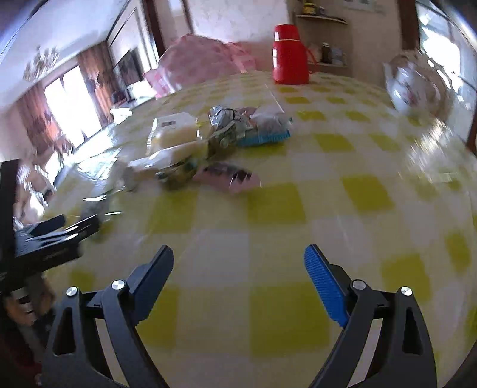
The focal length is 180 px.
Give me the width of the pink packet at pixel [229, 178], please. In inches, please.

1.1 inches

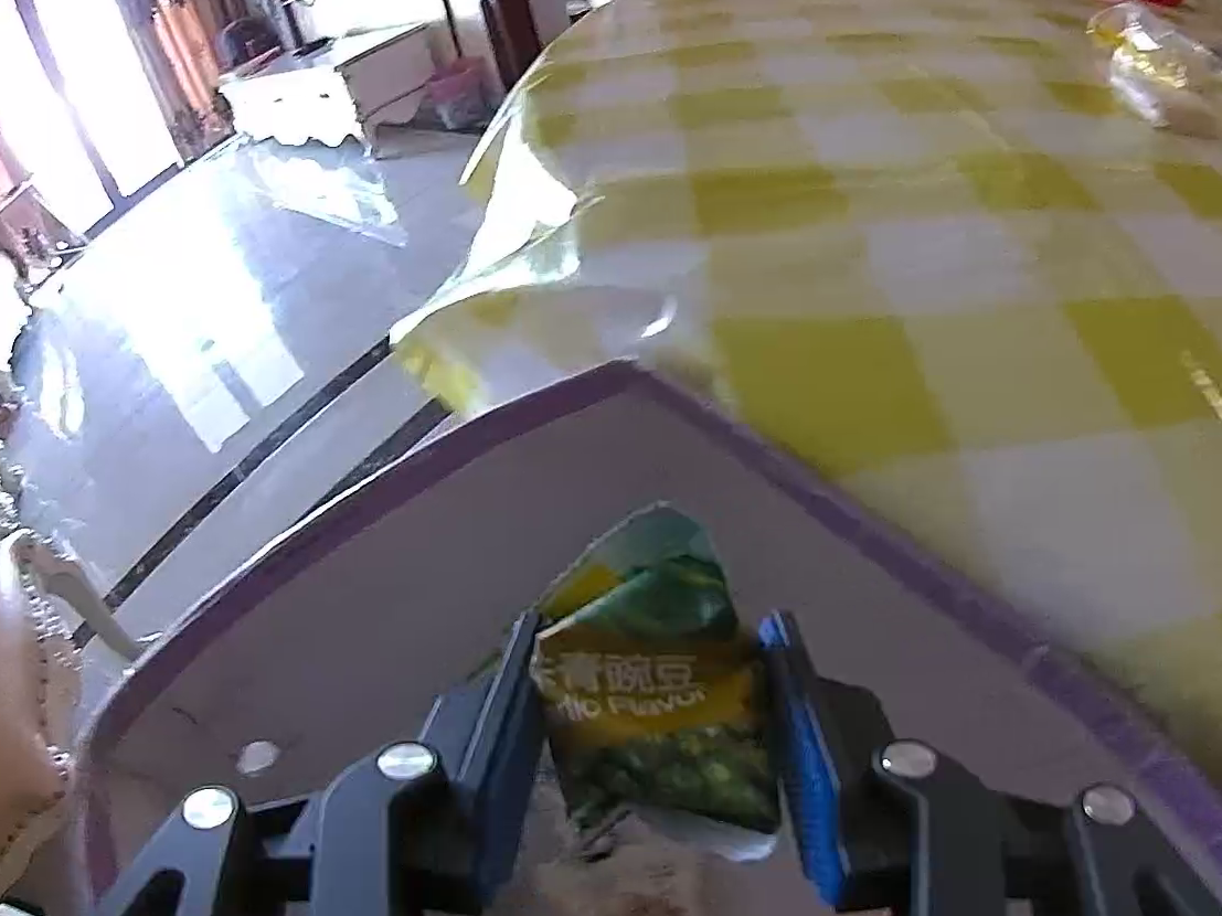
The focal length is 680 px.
Give me the width of the green pea snack packet at pixel [646, 663], please. In inches, please.

1.3 inches

